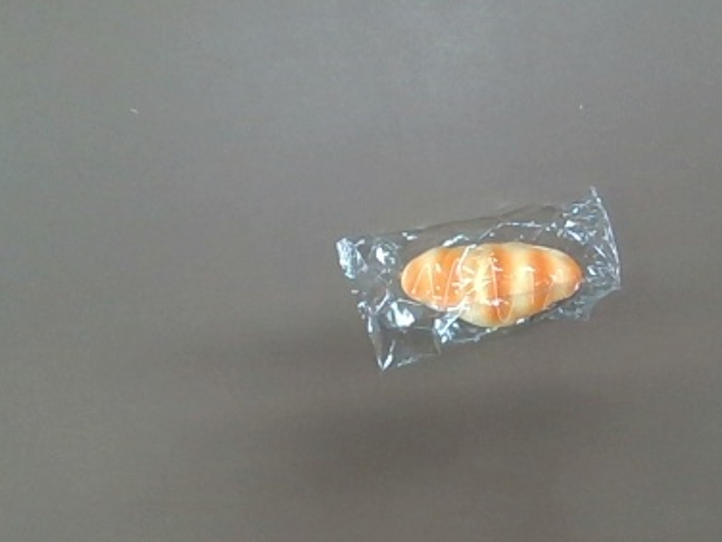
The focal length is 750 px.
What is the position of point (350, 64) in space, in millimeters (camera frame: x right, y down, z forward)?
(-7, -156, 570)

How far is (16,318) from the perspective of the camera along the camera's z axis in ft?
2.048

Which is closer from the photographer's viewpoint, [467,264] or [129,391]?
[467,264]

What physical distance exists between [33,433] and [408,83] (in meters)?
0.419

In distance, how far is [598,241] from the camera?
566 mm

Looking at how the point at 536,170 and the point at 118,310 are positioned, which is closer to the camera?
the point at 536,170

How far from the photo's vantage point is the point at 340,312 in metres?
0.596

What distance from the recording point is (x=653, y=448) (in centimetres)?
58.3

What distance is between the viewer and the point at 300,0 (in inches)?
22.33

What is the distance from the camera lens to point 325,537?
623mm

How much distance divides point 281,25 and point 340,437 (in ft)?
1.068

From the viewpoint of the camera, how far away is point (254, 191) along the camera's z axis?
59.0 centimetres

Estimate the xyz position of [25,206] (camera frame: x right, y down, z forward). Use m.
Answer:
(-0.262, -0.050, 0.610)

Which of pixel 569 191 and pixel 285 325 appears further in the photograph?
pixel 285 325

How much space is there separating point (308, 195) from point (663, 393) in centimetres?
32.3

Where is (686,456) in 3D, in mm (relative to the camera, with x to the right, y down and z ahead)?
(265, 151, 582)

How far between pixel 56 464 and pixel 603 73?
543 mm

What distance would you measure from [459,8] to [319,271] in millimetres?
227

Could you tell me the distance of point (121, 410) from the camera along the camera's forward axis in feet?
2.058

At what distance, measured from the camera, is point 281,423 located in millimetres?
614

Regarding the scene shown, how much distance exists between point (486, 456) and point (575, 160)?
247 mm
